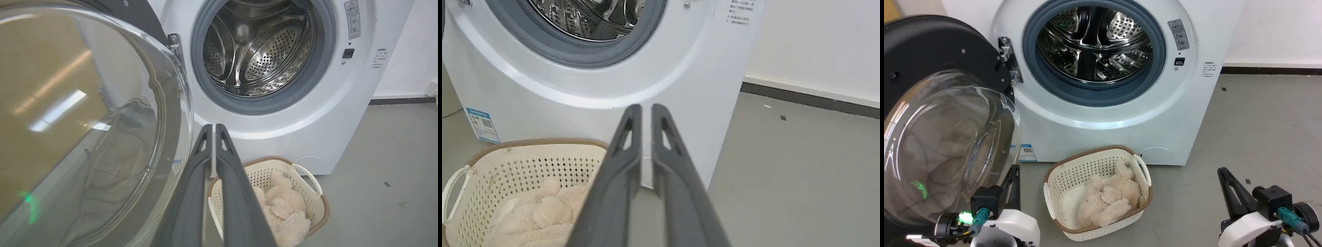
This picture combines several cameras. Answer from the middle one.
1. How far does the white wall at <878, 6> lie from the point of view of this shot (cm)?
Around 78.1 cm.
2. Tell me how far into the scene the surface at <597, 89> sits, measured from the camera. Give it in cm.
Its depth is about 54.5 cm.
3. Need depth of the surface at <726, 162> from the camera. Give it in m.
About 0.813 m.
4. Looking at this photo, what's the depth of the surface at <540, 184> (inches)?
About 26.0 in.
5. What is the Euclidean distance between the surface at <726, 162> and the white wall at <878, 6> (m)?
0.608 m or so.
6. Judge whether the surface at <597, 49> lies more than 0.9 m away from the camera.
no
